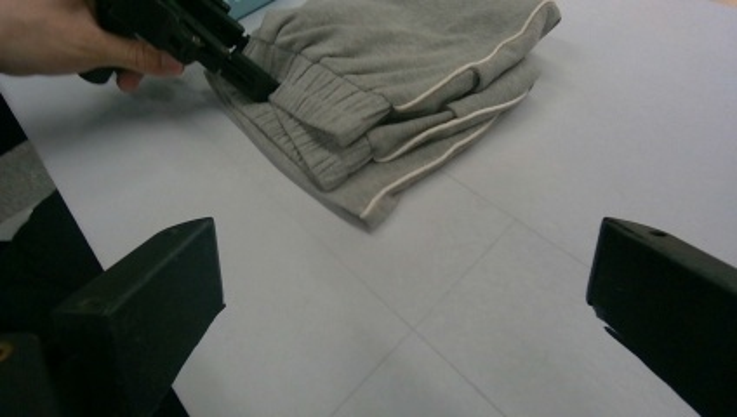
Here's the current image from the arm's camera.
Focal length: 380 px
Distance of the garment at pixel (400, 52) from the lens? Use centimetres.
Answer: 28.5 cm
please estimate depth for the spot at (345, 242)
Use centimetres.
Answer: 23.2 cm
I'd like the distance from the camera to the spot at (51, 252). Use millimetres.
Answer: 326 mm
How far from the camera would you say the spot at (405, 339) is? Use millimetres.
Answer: 196 mm
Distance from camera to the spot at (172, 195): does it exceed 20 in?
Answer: No
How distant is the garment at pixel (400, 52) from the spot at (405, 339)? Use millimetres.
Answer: 206 mm
